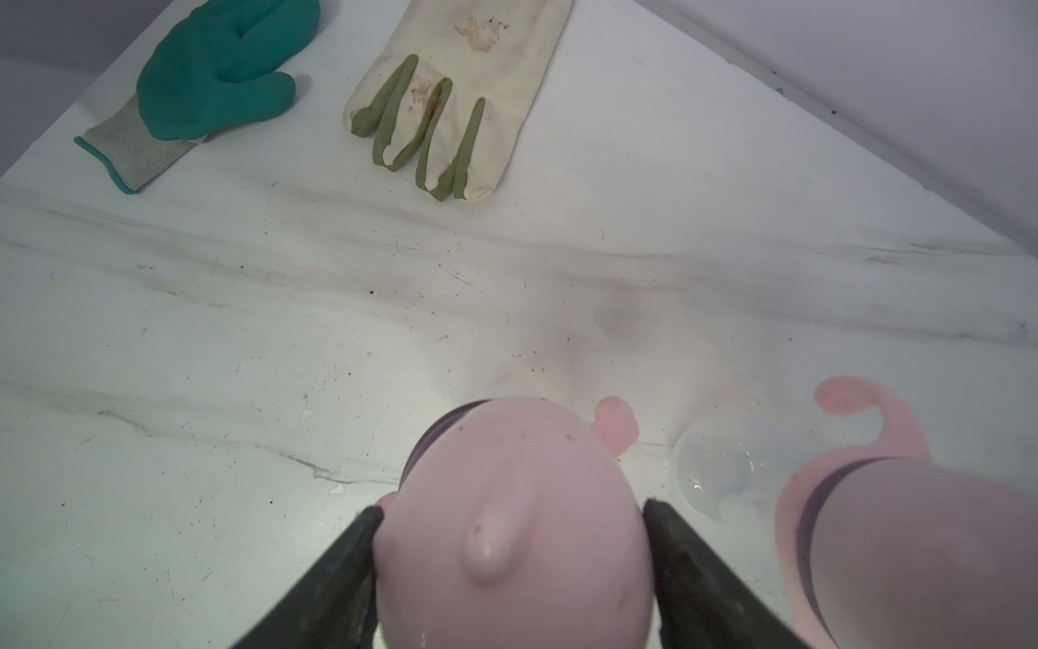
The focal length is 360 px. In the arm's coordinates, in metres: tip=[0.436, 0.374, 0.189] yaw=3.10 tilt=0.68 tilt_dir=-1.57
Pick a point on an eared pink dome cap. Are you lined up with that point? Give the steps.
Eared pink dome cap: at (512, 493)
Spot straight below the gripper: (515, 524)
Error right in the image: about 0.001 m
Error up in the image: about 0.012 m
Image right, in the arm's axes = (cos(yaw), sin(yaw)) = (cos(3.10), sin(3.10)) = (-0.999, 0.042)
Image up, in the arm's axes = (-sin(yaw), cos(yaw)) = (-0.042, -0.999)
Move = error right * image right + error up * image up = 0.001 * (-0.999, 0.042) + 0.012 * (-0.042, -0.999) = (-0.002, -0.012) m
Goal = tip + move = (0.436, 0.374) + (-0.002, -0.012) = (0.434, 0.362) m
Distance to move = sqrt((-0.002)^2 + (-0.012)^2) = 0.012 m
Lined up (within 0.02 m)? 0.012 < 0.02, so yes
